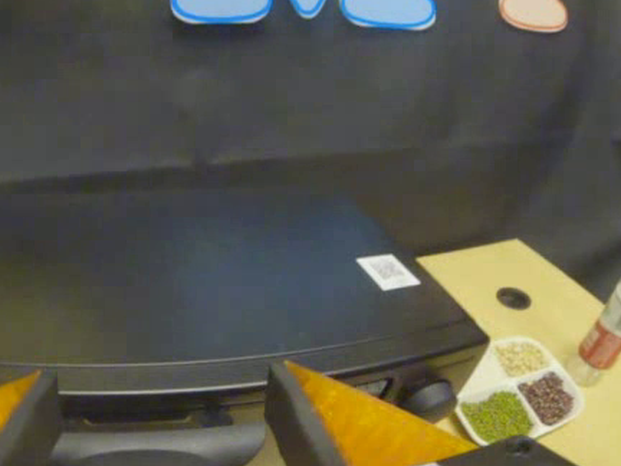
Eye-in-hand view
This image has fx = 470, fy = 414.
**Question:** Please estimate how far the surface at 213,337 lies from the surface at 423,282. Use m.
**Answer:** 0.137 m.

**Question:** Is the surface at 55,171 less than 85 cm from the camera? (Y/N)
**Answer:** Y.

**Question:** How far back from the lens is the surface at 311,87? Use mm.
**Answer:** 496 mm.

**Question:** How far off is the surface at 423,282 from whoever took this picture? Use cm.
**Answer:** 28.4 cm.

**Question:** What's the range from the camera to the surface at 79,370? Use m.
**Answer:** 0.179 m.

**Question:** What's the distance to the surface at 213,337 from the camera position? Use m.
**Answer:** 0.216 m.

